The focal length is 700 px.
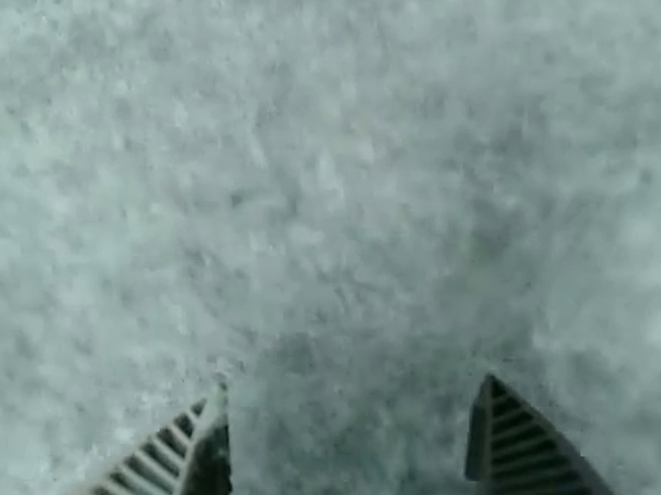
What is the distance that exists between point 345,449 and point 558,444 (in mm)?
56

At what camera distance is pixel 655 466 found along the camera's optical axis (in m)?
0.144

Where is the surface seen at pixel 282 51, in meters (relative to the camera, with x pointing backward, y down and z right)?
(-0.187, -0.051, -0.013)

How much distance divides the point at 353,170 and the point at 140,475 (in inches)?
3.80

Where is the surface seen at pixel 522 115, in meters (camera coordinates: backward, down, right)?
(-0.177, -0.033, 0.047)

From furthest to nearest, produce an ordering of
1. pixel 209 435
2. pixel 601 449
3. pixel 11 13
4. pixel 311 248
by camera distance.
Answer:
pixel 11 13 → pixel 311 248 → pixel 601 449 → pixel 209 435

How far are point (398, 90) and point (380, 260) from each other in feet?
0.152

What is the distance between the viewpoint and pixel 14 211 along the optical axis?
0.577 feet

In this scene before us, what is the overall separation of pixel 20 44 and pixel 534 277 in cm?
14.8

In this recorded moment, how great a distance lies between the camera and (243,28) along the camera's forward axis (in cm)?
19.0

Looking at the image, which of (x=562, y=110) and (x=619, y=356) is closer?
(x=619, y=356)

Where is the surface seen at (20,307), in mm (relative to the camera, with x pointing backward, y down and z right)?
(-167, 14, -75)

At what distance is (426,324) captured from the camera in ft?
0.520

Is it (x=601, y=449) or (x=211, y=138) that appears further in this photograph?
(x=211, y=138)

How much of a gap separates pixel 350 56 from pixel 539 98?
0.049m

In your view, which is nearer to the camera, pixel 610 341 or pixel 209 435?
pixel 209 435

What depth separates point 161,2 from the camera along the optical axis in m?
0.194

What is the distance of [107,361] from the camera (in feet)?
0.527

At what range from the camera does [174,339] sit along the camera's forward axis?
16.2 centimetres

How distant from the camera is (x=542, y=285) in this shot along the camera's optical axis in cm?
16.0

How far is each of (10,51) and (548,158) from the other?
145 millimetres

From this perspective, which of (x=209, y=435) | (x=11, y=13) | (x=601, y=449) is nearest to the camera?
(x=209, y=435)

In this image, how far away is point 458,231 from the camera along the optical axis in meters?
0.167
